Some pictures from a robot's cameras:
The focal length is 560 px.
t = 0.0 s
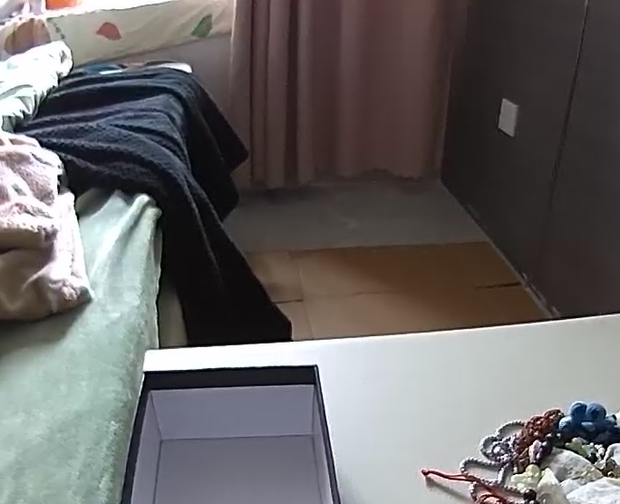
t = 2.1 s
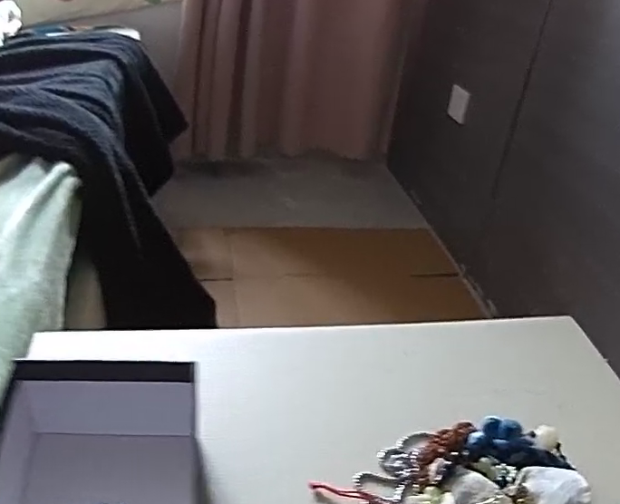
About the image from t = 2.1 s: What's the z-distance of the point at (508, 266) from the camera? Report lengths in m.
1.149 m.
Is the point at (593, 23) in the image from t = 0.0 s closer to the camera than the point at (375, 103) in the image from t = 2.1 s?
Yes.
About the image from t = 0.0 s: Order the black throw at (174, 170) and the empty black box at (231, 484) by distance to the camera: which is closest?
The empty black box.
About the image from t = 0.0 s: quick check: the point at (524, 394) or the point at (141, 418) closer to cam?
The point at (141, 418).
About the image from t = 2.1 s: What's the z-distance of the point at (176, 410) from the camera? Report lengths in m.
0.290 m.
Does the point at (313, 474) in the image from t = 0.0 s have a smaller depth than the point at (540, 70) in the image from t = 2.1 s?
Yes.
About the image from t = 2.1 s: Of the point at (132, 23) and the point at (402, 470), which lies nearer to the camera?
The point at (402, 470).
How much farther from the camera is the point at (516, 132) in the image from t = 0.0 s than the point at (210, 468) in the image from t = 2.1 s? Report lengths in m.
1.055 m.
